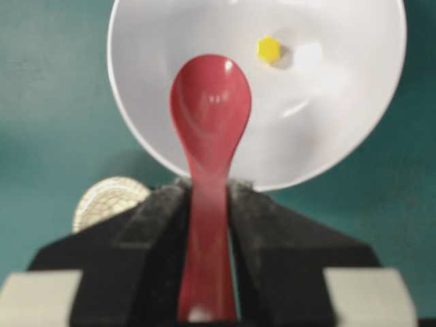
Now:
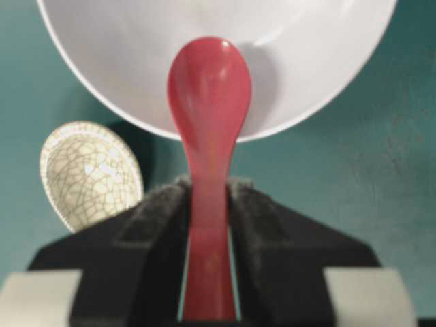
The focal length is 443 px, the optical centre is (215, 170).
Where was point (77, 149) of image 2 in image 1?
[111, 206]
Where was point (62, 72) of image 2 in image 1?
[111, 140]
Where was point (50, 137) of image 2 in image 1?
[91, 189]
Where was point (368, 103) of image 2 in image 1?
[383, 187]
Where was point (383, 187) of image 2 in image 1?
[398, 272]
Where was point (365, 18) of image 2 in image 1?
[377, 95]
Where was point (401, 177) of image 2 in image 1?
[416, 262]
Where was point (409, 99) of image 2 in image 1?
[420, 186]
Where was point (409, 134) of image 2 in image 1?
[422, 219]
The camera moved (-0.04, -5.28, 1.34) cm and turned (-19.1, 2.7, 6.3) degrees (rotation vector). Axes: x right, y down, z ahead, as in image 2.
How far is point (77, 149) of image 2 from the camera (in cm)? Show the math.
Match in image 1: (111, 206)
Lens distortion: small
With the camera's turn undone = (111, 206) rotated by (19.1, -2.7, -6.3) degrees = (82, 69)
Shift in y = 69 - 149 = -80 px
Pixels from centre = 69 - 170 = -101 px
Depth = (focal length · move down - pixels from centre · move ahead) / shift = (443 · (-5.28) - (-101) · 1.34) / (-80) = (-2339.04 - (-135.34)) / (-80) = -2203.7 / (-80) = 27.5 cm
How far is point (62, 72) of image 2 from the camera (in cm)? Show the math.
Match in image 1: (111, 140)
Lens distortion: small
With the camera's turn undone = (111, 140) rotated by (19.1, -2.7, -6.3) degrees = (68, -4)
Shift in y = -4 - 72 = -76 px
Pixels from centre = -4 - 170 = -174 px
Depth = (focal length · move down - pixels from centre · move ahead) / shift = (443 · (-5.28) - (-174) · 1.34) / (-76) = (-2339.04 - (-233.16)) / (-76) = -2105.88 / (-76) = 27.7 cm
